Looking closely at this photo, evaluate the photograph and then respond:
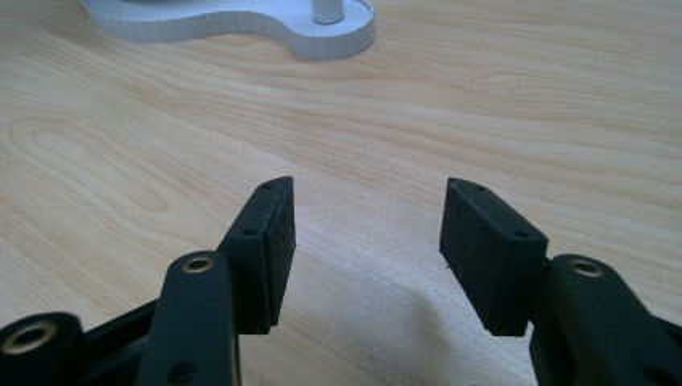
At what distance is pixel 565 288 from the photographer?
0.201ft

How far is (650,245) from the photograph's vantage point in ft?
0.41

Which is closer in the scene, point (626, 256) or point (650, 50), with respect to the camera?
point (626, 256)

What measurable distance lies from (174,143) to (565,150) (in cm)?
18.6

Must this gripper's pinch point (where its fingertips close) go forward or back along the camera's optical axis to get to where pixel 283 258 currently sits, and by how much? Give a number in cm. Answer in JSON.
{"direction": "back", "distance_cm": 2.5}

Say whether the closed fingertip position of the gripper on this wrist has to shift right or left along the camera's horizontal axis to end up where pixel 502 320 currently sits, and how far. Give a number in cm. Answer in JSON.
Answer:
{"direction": "right", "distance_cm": 2.7}

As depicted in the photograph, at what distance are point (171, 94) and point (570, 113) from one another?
0.704ft

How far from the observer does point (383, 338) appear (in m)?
0.11

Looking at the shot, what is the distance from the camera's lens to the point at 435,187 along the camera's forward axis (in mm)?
148

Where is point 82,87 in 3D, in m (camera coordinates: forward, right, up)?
(0.210, -0.156, 0.064)

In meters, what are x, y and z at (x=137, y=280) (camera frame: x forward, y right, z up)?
(0.129, -0.075, -0.033)

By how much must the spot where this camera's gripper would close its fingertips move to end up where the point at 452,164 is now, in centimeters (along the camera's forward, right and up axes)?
(4.3, 4.1, 1.9)

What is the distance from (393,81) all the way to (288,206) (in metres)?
0.13

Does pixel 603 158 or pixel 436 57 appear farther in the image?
pixel 436 57

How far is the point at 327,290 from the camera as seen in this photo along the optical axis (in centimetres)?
12.3

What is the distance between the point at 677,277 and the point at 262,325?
0.14 meters

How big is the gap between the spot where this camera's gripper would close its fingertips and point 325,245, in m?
0.03

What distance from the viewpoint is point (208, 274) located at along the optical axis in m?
0.07

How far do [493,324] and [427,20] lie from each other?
0.22 metres

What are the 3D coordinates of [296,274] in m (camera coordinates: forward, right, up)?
(0.127, -0.016, -0.030)

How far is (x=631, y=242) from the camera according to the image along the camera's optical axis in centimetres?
12.8

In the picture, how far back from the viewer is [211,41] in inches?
9.31

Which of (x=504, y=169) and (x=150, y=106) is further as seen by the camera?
(x=150, y=106)

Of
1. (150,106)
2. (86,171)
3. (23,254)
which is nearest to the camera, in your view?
(23,254)

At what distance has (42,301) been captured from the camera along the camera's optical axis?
126mm

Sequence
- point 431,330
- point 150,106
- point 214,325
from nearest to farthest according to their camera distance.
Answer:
point 214,325
point 431,330
point 150,106
